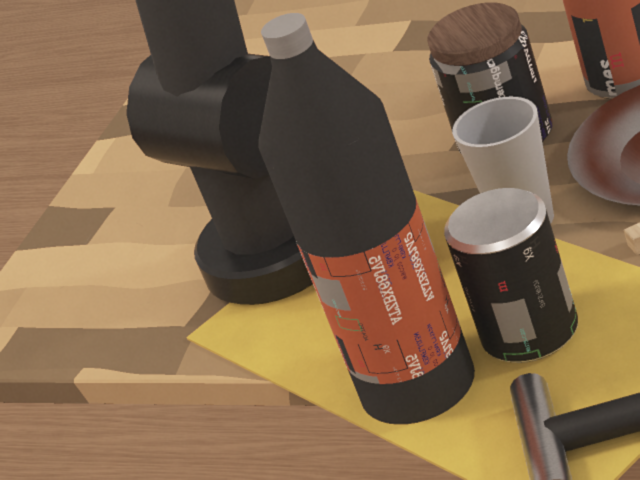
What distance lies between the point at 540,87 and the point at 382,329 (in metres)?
0.365

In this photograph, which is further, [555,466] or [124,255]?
[124,255]

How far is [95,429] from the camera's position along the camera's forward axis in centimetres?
239.6

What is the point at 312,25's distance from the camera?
1795mm

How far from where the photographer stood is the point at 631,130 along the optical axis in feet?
4.727

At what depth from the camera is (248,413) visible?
231.7 cm

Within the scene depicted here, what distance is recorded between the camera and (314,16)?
1811 mm

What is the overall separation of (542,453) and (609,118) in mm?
416

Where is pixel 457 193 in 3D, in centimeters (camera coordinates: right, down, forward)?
(11.7, -4.0, 145.8)

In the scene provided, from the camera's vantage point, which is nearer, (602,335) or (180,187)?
(602,335)

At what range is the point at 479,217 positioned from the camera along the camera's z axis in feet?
3.997

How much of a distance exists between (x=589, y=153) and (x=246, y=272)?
0.300 metres

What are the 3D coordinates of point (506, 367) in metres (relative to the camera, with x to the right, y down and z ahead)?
(0.136, 0.093, 1.251)

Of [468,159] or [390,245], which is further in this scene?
[468,159]

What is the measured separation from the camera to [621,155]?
4.657 feet

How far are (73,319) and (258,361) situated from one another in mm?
216

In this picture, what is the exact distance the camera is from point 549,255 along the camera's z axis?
120.9cm
